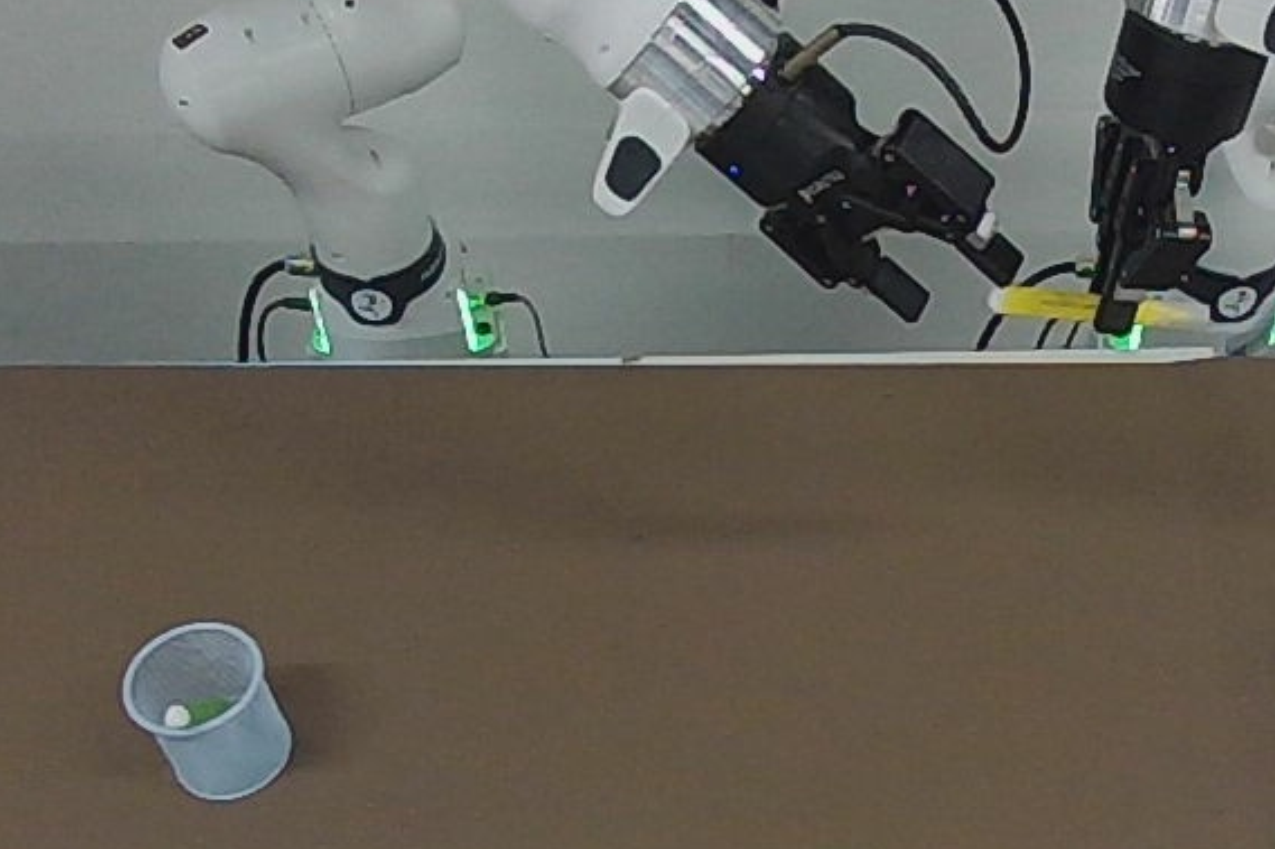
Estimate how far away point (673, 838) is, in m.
0.967
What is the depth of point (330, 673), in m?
1.044
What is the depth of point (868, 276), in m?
0.786
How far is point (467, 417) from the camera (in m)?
1.202
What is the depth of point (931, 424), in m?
1.205
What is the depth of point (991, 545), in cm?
113.1
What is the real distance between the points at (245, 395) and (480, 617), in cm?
33.6
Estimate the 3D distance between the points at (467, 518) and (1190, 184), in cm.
66.2
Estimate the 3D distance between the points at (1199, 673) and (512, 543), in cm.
55.5
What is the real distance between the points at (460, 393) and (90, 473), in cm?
31.0
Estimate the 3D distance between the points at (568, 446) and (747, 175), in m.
0.518
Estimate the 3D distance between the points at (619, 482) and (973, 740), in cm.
37.8
